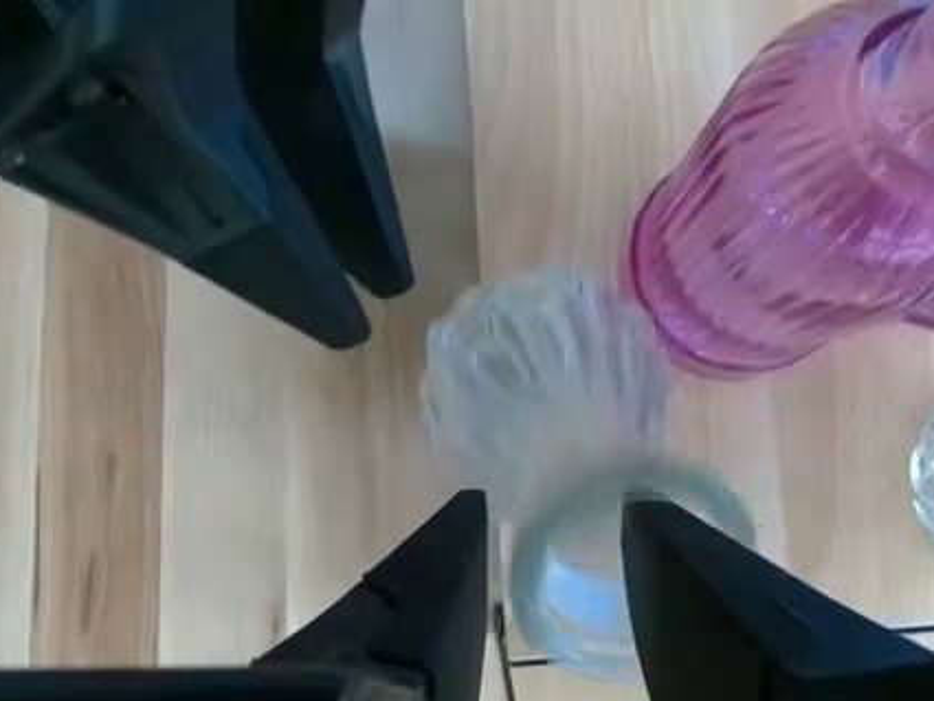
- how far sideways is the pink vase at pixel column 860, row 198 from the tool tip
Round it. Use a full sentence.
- The side offset from the fingertips to the pink vase at pixel column 860, row 198 works out to 5 centimeters right.
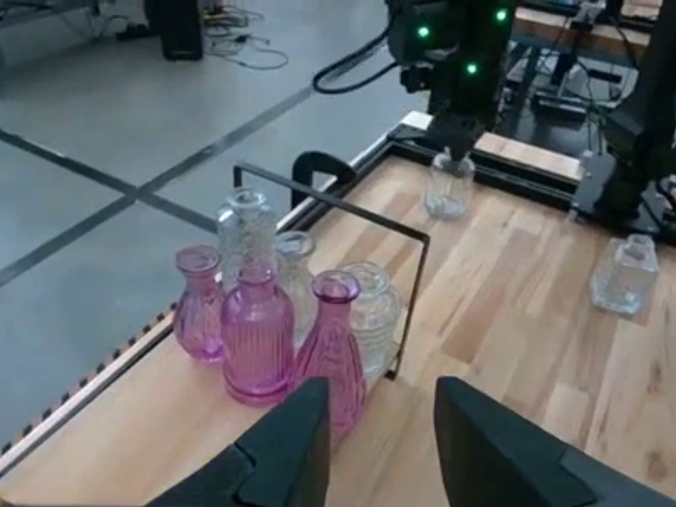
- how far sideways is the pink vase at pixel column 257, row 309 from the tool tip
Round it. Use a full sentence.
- The side offset from the fingertips to the pink vase at pixel column 257, row 309 works out to 8 centimeters left.
